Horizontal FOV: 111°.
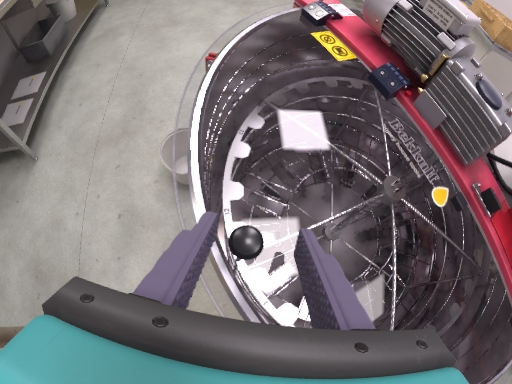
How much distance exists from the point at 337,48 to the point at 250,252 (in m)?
0.363

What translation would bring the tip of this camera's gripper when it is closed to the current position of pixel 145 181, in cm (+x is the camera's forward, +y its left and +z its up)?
(116.1, 60.6, 9.1)

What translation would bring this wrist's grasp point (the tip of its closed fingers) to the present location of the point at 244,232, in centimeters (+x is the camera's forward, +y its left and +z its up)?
(1.6, 1.0, -0.1)

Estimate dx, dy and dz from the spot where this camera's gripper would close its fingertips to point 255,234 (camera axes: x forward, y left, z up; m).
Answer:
(0.017, 0.001, -0.002)

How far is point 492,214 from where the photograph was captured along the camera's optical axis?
28.3cm

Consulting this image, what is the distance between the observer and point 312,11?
39.6 centimetres

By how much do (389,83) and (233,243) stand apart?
321 mm

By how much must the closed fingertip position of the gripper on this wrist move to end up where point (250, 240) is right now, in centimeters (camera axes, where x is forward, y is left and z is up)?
(1.3, 0.5, -0.7)

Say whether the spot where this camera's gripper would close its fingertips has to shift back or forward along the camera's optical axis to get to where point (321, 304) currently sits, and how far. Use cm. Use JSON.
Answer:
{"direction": "back", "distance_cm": 8.8}

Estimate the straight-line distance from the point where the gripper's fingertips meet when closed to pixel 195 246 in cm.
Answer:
7.4

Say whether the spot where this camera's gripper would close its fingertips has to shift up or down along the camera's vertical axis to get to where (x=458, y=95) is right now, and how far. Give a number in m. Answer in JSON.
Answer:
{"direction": "up", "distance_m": 0.163}

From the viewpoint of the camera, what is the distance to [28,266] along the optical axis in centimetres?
108.9

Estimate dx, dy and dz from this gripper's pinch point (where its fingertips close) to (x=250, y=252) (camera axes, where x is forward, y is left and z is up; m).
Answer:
(0.011, 0.005, -0.017)

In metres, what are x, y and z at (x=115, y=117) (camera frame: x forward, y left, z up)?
(1.507, 0.910, 0.482)

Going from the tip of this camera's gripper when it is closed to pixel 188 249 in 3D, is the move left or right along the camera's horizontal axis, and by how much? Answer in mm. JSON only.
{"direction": "left", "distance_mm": 35}

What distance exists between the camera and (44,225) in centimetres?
119.3

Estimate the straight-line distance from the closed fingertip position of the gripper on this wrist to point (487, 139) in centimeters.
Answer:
32.3

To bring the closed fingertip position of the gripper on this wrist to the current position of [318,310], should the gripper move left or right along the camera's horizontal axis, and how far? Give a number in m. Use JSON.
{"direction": "right", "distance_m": 0.030}

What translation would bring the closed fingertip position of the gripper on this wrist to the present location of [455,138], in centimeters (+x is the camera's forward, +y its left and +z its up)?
(9.3, -28.4, 11.0)
